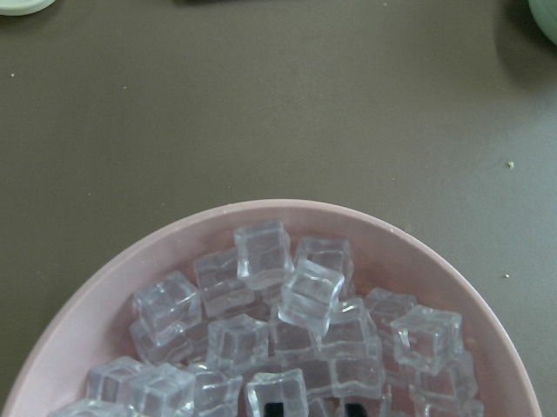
Which has more distance from the camera: the spot at (320,208) or the spot at (374,211)? Use a full sentence.
Ranking the spot at (374,211) and the spot at (320,208) by depth, the farther comes out as the spot at (374,211).
Tell me the distance from the viewpoint to the spot at (330,165). I need it in m. No need to be exact. Use a full sentence.
The z-distance from the camera to the spot at (330,165) is 0.28 m.
What is the distance between the camera and the spot at (299,369), in m? No need to be exact. Use a full sentence.
The spot at (299,369) lies at roughly 0.20 m from the camera.
Hey, which is nearer the camera, the spot at (155,374) or the spot at (3,295)? Use a full sentence.
Depth-wise, of the spot at (155,374) and the spot at (3,295), the nearer is the spot at (155,374).
what is distance of the spot at (107,240) to the camera
I need it in m. No need to be exact. Use a full sentence.
The estimated depth of the spot at (107,240) from the camera is 0.25 m.
What's the distance between the spot at (330,165) and the spot at (299,369), in m? No need to be exact. Use a full sentence.
In the real scene, the spot at (330,165) and the spot at (299,369) are separated by 0.14 m, point to point.
Compute the norm of the vector from the spot at (320,208) to the spot at (107,240). I need it in m. No need to be exact. Use a full sentence.
The segment joining the spot at (320,208) and the spot at (107,240) has a length of 0.15 m.
